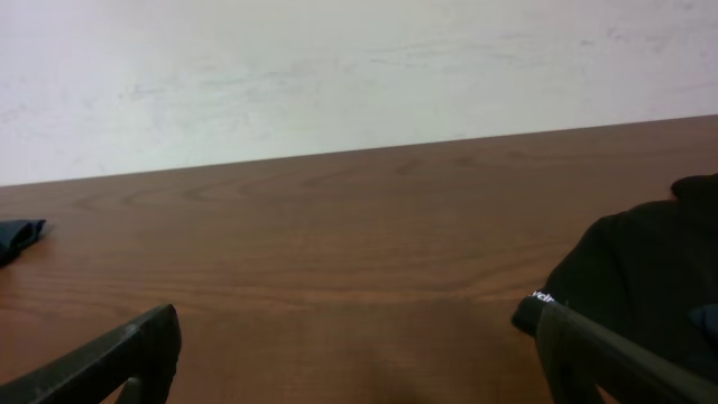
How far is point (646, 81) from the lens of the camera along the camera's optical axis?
1.624 feet

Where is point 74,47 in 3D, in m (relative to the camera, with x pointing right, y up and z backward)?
(-0.431, 0.234, -0.552)

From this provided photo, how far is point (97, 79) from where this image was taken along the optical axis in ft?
1.88

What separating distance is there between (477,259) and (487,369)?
117 millimetres

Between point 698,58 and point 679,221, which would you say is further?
point 698,58

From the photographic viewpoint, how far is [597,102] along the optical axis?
51.6cm

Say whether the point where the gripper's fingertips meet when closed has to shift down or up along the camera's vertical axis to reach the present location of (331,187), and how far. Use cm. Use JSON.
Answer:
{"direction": "up", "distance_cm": 5.3}

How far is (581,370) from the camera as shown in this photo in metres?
0.08

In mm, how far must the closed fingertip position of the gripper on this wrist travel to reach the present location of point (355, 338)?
212

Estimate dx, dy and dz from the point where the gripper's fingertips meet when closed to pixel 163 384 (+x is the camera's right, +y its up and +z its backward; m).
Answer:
(-0.047, -0.010, 0.007)

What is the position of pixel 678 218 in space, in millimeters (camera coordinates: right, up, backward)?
(289, -16, -323)

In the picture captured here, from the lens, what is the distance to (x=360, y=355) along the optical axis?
27.8cm

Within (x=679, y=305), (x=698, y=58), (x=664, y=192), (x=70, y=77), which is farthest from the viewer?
(x=70, y=77)

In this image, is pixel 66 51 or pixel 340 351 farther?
pixel 66 51

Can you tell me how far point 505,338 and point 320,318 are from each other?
0.15 metres

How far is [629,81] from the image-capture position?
1.630 feet

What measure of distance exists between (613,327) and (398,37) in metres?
0.41

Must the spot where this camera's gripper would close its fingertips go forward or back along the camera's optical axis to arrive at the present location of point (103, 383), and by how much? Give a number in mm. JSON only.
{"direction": "back", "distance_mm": 27}

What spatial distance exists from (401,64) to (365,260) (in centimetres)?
29.7

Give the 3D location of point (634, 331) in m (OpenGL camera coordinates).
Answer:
(0.189, -0.089, -0.244)

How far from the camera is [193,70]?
551 millimetres

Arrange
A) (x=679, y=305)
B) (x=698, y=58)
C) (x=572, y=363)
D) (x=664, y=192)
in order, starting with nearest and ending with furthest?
(x=572, y=363) → (x=679, y=305) → (x=664, y=192) → (x=698, y=58)

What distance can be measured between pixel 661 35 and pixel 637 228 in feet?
1.02

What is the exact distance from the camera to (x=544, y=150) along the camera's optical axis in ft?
1.67

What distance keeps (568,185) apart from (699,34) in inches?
10.45

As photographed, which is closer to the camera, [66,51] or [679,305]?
[679,305]

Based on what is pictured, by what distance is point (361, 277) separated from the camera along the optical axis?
352 millimetres
